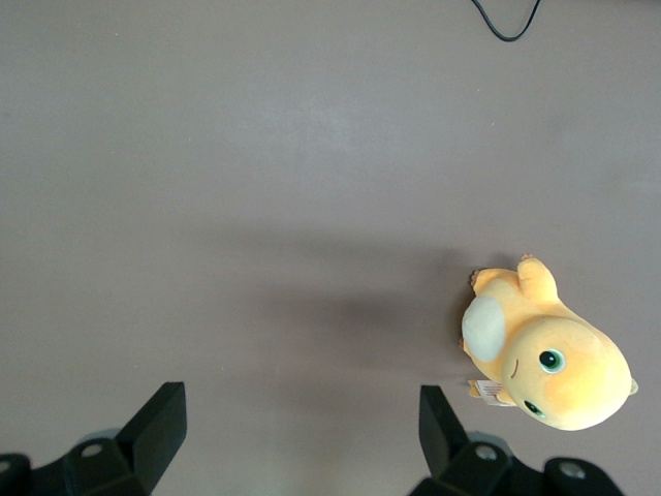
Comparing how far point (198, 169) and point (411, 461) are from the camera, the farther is point (411, 461).
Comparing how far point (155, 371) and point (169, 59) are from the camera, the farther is point (155, 371).
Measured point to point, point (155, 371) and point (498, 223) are 55 cm apart.
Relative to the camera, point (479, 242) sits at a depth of 57 cm.
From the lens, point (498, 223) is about 57 cm away.
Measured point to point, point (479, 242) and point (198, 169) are 40 cm apart.
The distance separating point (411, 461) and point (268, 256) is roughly 42 cm.
